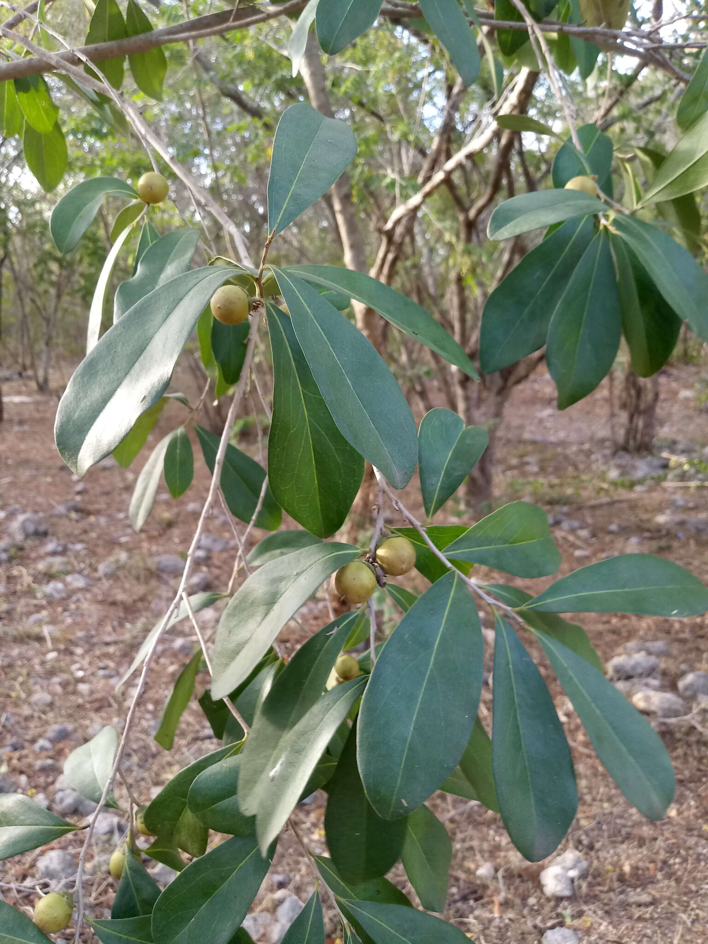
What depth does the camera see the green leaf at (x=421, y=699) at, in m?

about 0.343 metres

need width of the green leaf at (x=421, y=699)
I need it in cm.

about 4.3 centimetres

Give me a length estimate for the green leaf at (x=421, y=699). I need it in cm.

about 10.0 centimetres

